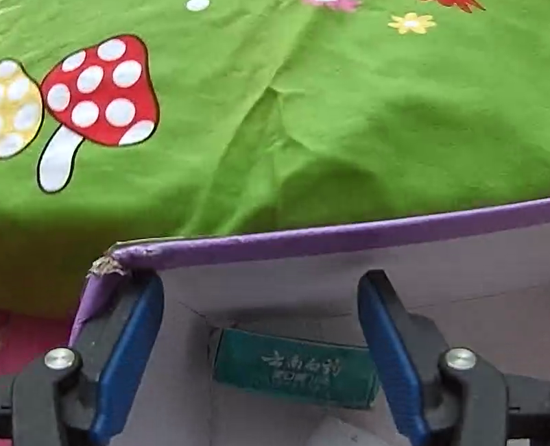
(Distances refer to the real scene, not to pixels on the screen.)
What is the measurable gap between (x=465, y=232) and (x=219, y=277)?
67mm

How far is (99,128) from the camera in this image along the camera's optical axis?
0.153 metres

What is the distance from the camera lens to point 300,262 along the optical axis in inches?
4.25

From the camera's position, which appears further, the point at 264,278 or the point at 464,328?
the point at 464,328

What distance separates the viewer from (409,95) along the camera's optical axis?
135 mm

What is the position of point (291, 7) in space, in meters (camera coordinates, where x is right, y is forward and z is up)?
(0.008, 0.168, 0.094)

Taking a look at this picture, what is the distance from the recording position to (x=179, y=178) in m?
0.138

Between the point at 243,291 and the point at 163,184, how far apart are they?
0.045 meters

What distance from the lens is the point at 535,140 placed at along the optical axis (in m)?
0.125

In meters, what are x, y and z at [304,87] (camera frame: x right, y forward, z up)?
(0.011, 0.145, 0.048)

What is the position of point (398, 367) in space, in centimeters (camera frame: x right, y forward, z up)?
(2.6, 8.5, -3.2)

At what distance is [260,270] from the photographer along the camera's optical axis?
112 mm

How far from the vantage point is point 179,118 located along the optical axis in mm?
149

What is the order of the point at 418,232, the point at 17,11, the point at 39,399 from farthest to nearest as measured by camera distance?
the point at 17,11 > the point at 418,232 > the point at 39,399

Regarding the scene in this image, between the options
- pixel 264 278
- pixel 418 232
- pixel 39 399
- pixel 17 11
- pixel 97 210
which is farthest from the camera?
pixel 17 11

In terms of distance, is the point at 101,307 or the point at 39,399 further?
the point at 101,307

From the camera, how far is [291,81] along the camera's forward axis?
0.484ft

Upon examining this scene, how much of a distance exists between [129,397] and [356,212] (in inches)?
3.32

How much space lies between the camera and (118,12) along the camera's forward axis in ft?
0.600

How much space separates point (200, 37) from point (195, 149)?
0.060 m

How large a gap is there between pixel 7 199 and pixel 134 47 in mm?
87

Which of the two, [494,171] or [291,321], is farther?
[291,321]

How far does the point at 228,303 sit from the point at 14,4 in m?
0.230
